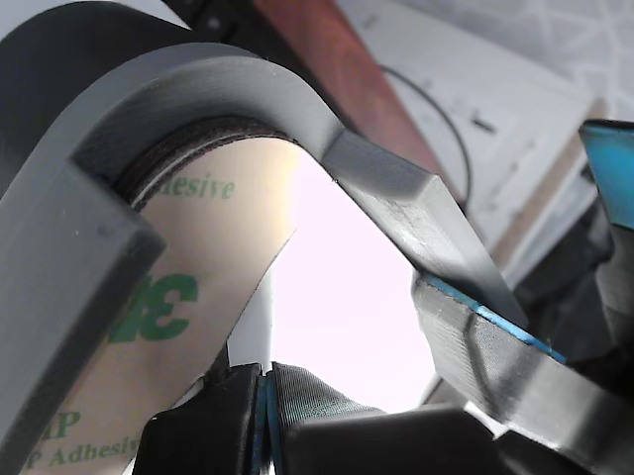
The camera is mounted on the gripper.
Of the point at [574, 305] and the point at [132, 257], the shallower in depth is the point at [132, 257].
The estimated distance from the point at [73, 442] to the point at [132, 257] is 4.6 cm.
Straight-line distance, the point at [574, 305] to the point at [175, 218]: 207.2 cm.
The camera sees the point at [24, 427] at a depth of 7.3 cm.
